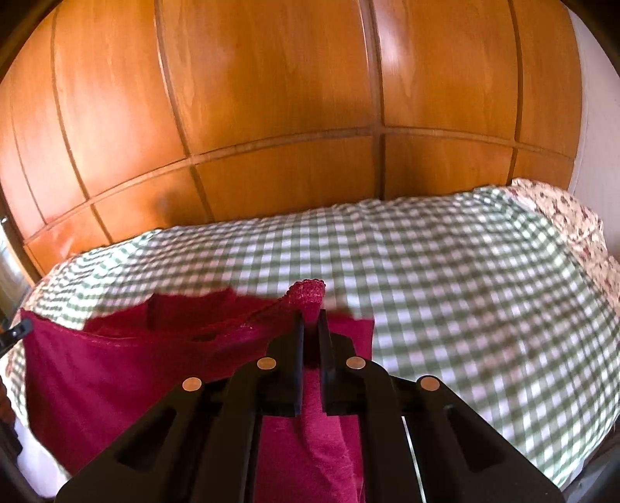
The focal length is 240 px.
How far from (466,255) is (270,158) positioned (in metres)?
0.402

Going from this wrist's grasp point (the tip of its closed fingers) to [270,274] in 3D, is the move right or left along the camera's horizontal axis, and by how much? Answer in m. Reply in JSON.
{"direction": "left", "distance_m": 0.058}

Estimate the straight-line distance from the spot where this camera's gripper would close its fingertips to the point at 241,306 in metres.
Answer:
0.177

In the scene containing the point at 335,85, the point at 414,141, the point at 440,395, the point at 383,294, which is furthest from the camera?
the point at 414,141

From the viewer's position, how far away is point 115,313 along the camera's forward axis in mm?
282

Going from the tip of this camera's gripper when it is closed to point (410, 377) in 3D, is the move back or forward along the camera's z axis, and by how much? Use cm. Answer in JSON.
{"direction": "forward", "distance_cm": 7.0}

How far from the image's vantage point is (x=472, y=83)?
32.0 cm

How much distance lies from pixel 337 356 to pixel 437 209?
16.65 inches

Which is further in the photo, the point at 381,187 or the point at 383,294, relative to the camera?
the point at 381,187

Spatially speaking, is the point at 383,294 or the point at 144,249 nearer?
the point at 383,294

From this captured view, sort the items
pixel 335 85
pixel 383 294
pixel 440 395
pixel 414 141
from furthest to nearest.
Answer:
pixel 414 141 > pixel 335 85 > pixel 383 294 > pixel 440 395

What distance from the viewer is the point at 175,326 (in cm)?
26.5

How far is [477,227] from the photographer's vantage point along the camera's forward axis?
14.25 inches

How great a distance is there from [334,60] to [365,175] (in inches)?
9.91

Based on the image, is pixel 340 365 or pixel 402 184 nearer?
pixel 340 365

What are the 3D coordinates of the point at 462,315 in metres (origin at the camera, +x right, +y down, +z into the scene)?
(0.184, 0.070, 0.246)

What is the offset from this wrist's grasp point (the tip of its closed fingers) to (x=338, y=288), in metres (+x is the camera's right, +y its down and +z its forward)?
(0.033, 0.002, 0.173)

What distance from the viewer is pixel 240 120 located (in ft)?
1.295

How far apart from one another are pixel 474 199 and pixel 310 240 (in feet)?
1.241

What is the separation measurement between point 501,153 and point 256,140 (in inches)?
23.24

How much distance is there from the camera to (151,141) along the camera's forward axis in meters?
0.395

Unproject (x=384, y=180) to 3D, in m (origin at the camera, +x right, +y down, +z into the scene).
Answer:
(0.160, -0.168, 0.490)

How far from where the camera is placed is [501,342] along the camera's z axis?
20.2cm

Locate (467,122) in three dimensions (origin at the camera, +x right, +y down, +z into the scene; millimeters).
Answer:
(348, -301, 385)

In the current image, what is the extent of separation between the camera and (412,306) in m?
0.268

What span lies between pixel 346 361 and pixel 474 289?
0.953ft

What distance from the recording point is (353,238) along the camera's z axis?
372 mm
